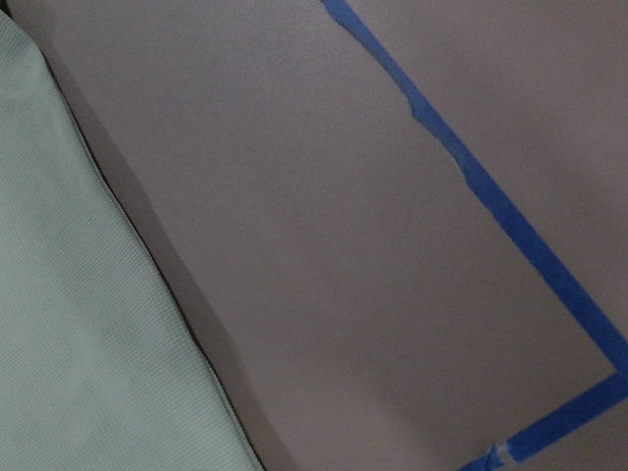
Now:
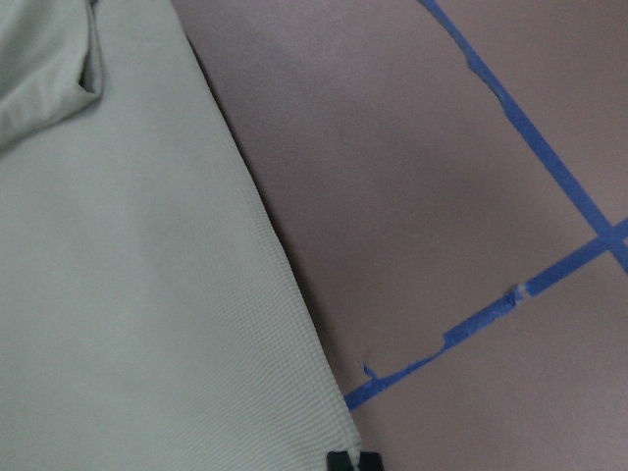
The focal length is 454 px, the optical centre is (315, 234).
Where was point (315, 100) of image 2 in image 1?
[208, 168]
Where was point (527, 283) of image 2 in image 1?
[508, 441]
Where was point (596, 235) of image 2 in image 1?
[614, 370]
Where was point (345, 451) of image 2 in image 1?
out of view
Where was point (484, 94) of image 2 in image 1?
[436, 155]
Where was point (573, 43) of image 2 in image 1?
[565, 74]
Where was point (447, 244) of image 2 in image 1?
[390, 377]
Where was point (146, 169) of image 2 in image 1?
[3, 264]
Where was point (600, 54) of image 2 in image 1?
[606, 89]
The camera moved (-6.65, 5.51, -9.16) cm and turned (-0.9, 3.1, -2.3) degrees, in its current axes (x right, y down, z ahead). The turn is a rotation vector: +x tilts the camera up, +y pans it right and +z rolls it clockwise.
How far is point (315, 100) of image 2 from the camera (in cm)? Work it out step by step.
In image 1: (208, 168)
Lens distortion: small
Without the rotation = (208, 168) rotated by (0.9, -3.1, 2.3) degrees = (184, 155)
Parallax in x = 184 − 315 = -131 px
Pixels from centre = 184 − 315 = -131 px
Depth = (focal length × move right − pixels from centre × move ahead) / parallax = (454 × (-6.65) − (-131) × (-9.16)) / (-131) = (-3019.1 − 1199.96) / (-131) = -4219.06 / (-131) = 32.2 cm
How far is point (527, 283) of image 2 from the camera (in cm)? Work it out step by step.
In image 1: (508, 441)
Lens distortion: small
Without the rotation = (508, 441) rotated by (0.9, -3.1, 2.3) degrees = (470, 435)
Parallax in y = 435 − 283 = 152 px
Pixels from centre = 435 − 234 = 201 px
Depth = (focal length × move down − pixels from centre × move ahead) / parallax = (454 × 5.51 − 201 × (-9.16)) / 152 = (2501.54 − (-1841.16)) / 152 = 4342.7 / 152 = 28.6 cm
